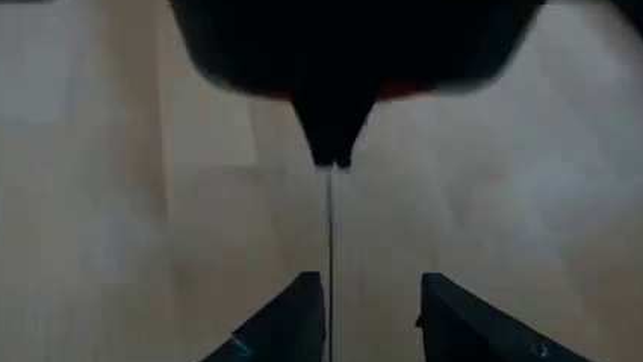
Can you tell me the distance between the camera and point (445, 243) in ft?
0.738

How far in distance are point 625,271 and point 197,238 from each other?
0.200 m

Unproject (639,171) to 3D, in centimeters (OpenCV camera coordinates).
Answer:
(18.1, -0.5, 27.8)

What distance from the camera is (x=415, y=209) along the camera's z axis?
0.769 feet

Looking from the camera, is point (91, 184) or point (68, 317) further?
point (91, 184)

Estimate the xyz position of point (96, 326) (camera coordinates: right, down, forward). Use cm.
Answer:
(-8.2, 5.3, 17.6)

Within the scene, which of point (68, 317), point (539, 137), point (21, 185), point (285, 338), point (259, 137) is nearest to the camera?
point (285, 338)

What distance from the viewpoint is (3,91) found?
23.7cm

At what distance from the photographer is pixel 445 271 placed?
21.5 cm

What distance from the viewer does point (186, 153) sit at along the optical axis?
233 mm

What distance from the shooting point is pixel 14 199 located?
0.667 feet

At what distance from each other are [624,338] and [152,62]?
26.4cm

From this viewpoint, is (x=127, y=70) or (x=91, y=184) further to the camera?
(x=127, y=70)

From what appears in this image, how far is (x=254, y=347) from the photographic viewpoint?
0.227ft

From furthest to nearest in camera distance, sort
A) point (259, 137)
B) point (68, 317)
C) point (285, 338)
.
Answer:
point (259, 137)
point (68, 317)
point (285, 338)

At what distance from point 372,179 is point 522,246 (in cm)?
7.8

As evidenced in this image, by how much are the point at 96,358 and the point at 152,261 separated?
0.041m

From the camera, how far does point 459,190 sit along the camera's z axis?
0.247 metres

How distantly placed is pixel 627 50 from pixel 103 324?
0.379 metres

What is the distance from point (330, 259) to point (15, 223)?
5.03 inches

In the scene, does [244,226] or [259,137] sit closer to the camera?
[244,226]

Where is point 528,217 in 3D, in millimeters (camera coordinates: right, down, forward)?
(103, 18, 243)

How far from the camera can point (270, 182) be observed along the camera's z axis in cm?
23.0
